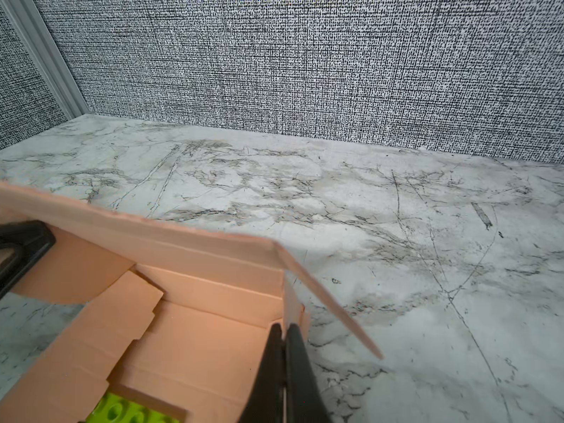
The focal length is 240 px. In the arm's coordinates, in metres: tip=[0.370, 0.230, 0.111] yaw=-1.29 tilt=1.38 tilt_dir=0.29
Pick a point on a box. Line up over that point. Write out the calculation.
Box: at (188, 293)
Going straight down, the gripper lands at: (292, 414)
Gap right in the image ≈ -0.079 m
Gap up in the image ≈ 0.064 m
Image right, in the arm's axes = (cos(yaw), sin(yaw)) = (cos(-1.29), sin(-1.29)) = (0.277, -0.961)
Image up, in the arm's axes = (-sin(yaw), cos(yaw)) = (0.961, 0.277)
Move = gap right * image right + gap up * image up = -0.079 * (0.277, -0.961) + 0.064 * (0.961, 0.277) = (0.040, 0.094) m
New position = tip + move = (0.370, 0.230) + (0.040, 0.094) = (0.410, 0.324) m
Length of the move = sqrt(0.040^2 + 0.094^2) = 0.102 m
Lined up before moving (within 0.02 m)? 0.102 >= 0.02, so no
